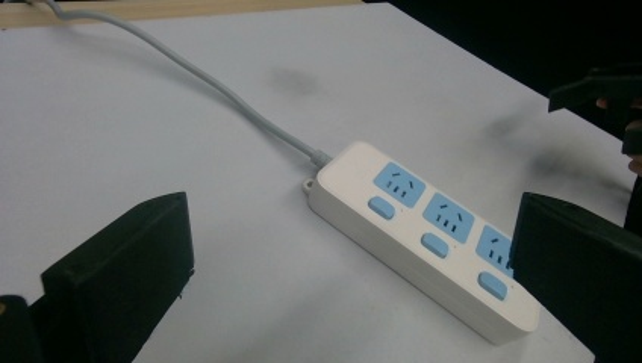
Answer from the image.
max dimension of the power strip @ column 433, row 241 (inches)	6
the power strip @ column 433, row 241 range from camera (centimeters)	21
